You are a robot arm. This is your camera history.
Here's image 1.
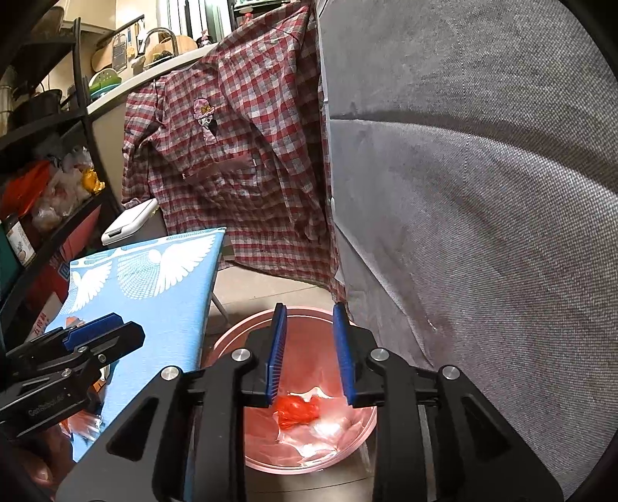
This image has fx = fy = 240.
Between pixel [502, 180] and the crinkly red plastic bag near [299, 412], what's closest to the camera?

pixel [502, 180]

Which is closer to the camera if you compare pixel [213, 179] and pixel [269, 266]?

pixel [213, 179]

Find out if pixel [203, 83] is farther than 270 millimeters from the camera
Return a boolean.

true

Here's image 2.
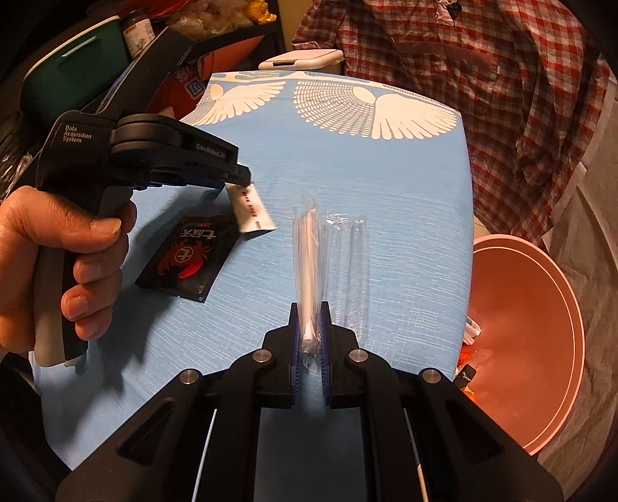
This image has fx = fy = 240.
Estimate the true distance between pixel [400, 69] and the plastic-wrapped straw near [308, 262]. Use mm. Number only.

702

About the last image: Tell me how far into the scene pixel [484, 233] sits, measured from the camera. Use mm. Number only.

527

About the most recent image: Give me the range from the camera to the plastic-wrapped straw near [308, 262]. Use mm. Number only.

148

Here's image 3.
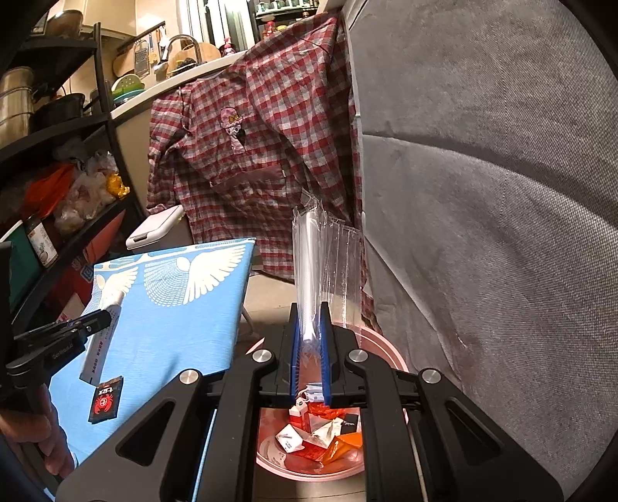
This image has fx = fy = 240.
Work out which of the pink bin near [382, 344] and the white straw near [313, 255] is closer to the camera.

white straw

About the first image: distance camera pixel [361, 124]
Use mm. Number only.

233

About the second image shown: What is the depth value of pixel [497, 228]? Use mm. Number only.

491

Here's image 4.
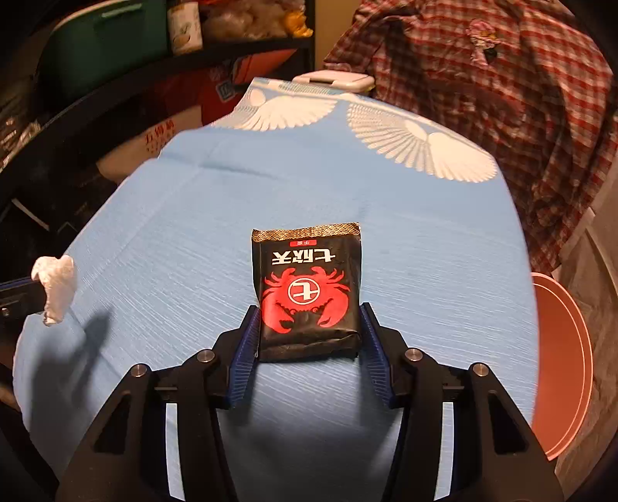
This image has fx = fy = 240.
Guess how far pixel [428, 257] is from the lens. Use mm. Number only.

165

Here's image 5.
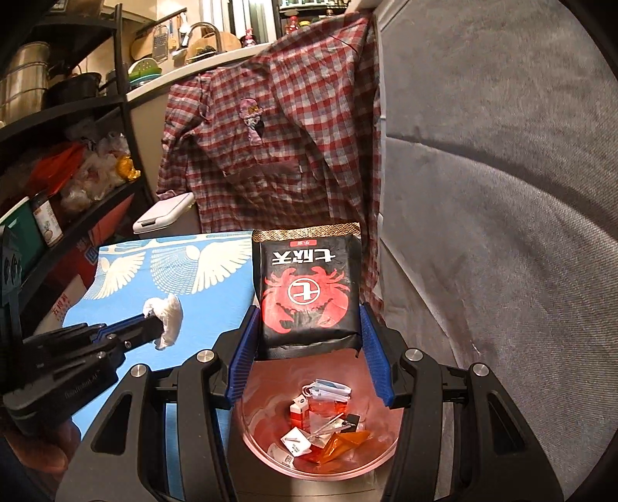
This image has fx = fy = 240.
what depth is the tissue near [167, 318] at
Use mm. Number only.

147

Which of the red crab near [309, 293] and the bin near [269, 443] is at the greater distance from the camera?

bin

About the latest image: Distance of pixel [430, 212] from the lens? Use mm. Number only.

247

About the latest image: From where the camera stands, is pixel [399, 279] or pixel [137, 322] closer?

pixel [137, 322]

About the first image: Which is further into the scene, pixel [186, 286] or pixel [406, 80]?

pixel [186, 286]

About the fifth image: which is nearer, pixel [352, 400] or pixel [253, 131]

pixel [352, 400]

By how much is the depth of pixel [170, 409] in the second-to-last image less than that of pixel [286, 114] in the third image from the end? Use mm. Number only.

344

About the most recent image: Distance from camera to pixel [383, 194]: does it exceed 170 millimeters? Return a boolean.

true

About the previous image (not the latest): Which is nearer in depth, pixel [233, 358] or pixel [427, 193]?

pixel [233, 358]

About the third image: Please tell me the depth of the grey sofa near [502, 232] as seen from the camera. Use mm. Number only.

106

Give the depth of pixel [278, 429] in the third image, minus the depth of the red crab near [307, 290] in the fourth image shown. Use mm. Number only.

228

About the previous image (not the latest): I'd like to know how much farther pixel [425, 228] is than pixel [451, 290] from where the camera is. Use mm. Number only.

41

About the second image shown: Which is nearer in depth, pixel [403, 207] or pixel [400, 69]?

pixel [403, 207]

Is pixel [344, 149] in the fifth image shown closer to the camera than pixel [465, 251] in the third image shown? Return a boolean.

false

